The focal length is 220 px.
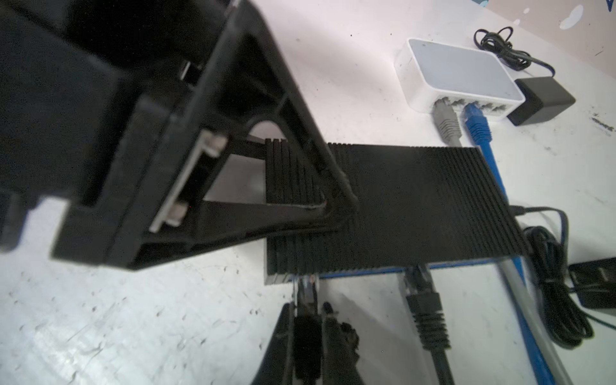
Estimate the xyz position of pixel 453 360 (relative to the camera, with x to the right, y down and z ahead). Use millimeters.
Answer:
(74, 81, 108)

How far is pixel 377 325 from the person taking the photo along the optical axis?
0.11 metres

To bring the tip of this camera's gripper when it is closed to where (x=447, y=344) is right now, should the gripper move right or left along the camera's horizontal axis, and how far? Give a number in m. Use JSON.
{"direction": "right", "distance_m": 0.063}

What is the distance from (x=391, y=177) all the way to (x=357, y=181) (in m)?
0.02

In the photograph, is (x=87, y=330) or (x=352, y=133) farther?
(x=352, y=133)

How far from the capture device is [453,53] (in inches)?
8.07

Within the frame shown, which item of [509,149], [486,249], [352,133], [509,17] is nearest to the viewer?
[486,249]

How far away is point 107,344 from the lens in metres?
0.09

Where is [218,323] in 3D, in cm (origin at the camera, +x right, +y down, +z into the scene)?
(-4.0, 5.7, 9.8)

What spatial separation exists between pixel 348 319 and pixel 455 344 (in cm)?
5.8

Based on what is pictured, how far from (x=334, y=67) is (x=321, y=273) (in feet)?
0.57

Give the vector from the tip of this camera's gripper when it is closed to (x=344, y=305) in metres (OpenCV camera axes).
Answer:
(0.020, 0.006, 0.017)

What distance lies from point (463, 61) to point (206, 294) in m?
0.27

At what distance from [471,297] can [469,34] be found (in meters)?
0.32

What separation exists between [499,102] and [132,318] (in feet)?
0.95

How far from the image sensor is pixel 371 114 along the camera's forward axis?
179 millimetres

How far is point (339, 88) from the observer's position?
18.6 centimetres

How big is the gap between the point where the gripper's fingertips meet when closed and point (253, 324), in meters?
0.03

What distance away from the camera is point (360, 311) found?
11.1 centimetres

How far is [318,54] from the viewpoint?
8.03 inches

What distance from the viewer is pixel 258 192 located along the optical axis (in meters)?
0.13

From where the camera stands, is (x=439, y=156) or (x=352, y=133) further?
(x=352, y=133)

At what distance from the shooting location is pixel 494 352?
0.372 feet

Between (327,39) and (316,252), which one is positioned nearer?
(316,252)

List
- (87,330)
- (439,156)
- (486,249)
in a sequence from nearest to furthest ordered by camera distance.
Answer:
(87,330), (486,249), (439,156)

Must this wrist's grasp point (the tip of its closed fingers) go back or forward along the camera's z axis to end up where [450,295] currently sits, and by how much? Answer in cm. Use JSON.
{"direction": "forward", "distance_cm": 2.9}

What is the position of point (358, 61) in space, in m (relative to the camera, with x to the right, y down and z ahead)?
(0.051, -0.117, 0.210)
